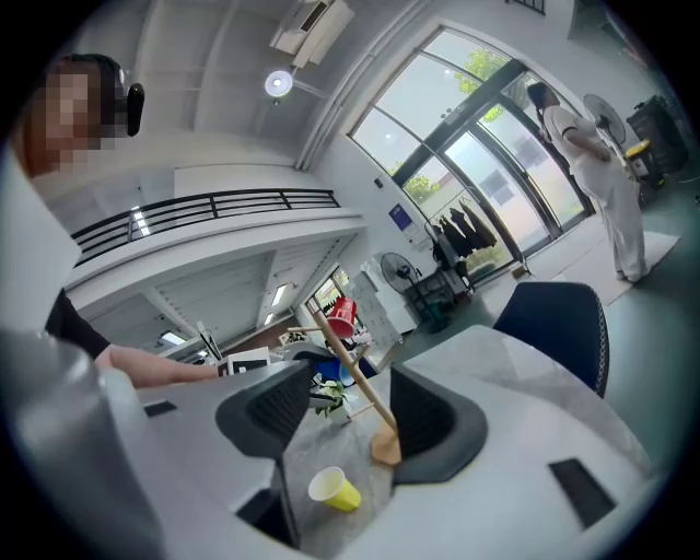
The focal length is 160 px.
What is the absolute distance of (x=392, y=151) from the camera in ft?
9.24

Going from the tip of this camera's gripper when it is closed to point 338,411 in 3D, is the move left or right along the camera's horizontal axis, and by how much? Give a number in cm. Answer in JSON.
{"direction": "left", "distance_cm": 3.7}

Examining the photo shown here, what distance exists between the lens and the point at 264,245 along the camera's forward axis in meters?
2.05

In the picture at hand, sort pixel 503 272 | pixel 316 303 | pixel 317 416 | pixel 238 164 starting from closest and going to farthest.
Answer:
1. pixel 317 416
2. pixel 503 272
3. pixel 238 164
4. pixel 316 303

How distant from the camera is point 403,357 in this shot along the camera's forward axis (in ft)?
7.73

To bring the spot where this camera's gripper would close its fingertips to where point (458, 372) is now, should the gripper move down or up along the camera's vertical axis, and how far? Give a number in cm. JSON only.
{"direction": "down", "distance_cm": 19.6}

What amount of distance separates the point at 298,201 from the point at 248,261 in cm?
151.7

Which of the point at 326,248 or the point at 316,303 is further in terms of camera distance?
the point at 316,303

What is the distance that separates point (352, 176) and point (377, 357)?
157.51 inches

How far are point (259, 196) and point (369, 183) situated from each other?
2170 mm

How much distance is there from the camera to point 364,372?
75.2 cm

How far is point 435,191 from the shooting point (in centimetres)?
261.1

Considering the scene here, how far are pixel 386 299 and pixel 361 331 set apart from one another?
206.6 centimetres

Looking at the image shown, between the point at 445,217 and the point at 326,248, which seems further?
the point at 326,248

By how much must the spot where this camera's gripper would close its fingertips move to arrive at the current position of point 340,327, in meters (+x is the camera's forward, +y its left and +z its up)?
(0.218, 0.018, -0.041)

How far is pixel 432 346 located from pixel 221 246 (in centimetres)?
296.5

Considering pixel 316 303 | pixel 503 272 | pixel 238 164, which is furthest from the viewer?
pixel 316 303

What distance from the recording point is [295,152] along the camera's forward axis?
365.0 centimetres

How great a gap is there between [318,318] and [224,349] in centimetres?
630.1

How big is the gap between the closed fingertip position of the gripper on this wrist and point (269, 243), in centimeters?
234.2

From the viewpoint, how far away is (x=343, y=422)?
430 mm

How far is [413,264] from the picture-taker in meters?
3.06

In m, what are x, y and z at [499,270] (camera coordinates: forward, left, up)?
(2.329, -2.557, 0.183)

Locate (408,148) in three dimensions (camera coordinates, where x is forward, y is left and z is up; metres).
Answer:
(2.594, -1.072, 2.570)

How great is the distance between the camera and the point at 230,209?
7.097 feet

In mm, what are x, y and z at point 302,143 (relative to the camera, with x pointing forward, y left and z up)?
(3618, 1371, 3730)

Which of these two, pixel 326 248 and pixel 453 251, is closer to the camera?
pixel 453 251
